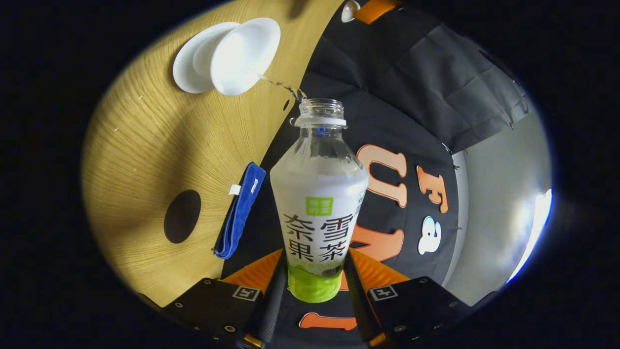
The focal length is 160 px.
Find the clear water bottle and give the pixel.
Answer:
(317, 205)

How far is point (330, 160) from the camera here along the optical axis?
0.239 ft

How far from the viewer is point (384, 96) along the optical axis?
73.0 cm

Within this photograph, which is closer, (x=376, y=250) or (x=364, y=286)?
(x=364, y=286)

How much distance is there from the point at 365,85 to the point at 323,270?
36.19 inches

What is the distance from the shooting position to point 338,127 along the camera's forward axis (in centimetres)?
7.9

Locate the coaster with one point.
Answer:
(181, 216)

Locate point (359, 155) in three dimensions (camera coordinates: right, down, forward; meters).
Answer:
(0.200, -0.090, 0.620)

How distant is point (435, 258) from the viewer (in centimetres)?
54.0

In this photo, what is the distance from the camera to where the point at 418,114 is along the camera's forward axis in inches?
29.69

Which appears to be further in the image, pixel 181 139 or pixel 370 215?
pixel 370 215

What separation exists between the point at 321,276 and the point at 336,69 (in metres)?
0.86

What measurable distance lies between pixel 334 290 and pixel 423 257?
2.479ft

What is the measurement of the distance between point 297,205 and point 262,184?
1.535 feet

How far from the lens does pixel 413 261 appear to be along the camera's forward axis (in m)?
0.50

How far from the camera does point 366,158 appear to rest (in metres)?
0.62

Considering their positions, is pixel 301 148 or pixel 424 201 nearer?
pixel 301 148

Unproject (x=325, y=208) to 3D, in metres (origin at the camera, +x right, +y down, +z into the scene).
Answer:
(0.007, 0.018, 0.071)

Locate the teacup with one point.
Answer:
(241, 55)

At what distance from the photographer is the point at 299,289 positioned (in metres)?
0.11
